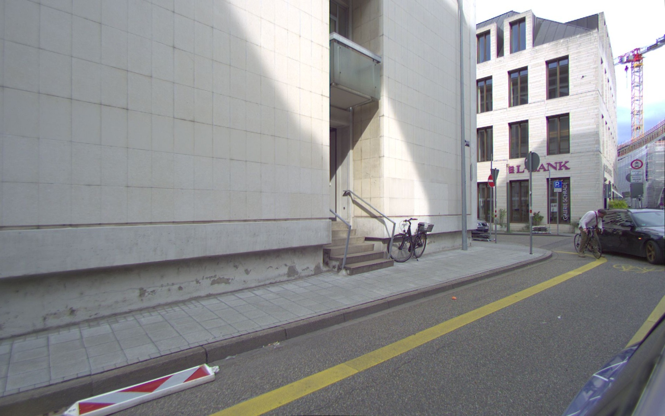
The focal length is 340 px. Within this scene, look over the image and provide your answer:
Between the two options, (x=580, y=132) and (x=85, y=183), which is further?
(x=580, y=132)

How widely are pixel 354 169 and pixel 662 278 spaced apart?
7.07 m

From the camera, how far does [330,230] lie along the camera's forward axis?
845cm

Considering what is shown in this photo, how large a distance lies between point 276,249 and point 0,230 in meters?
3.84

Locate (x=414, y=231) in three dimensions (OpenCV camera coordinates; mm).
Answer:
(2432, 731, 9663)

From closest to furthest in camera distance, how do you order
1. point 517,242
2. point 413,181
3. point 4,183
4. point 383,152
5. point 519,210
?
1. point 4,183
2. point 383,152
3. point 413,181
4. point 517,242
5. point 519,210

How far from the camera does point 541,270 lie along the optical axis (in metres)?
8.40

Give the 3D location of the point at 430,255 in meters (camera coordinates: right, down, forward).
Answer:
(2.95, 1.43, 9.89)

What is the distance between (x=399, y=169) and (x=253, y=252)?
484 cm

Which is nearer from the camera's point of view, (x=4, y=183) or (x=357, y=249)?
(x=4, y=183)

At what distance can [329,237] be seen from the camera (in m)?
7.28

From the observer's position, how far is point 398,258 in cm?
879

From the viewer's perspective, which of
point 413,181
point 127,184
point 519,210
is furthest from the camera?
point 519,210

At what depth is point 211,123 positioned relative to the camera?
18.1ft

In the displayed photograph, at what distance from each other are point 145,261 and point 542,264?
31.0ft

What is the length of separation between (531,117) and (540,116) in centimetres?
52

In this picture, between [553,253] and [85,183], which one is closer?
[85,183]

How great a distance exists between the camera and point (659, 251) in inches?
359

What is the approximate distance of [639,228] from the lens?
10095 mm

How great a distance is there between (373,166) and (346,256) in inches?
106

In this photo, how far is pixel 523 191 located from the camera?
1146 inches

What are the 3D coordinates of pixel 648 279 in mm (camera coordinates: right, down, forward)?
(6620, 1492, 7111)

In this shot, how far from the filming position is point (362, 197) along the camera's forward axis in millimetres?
9271
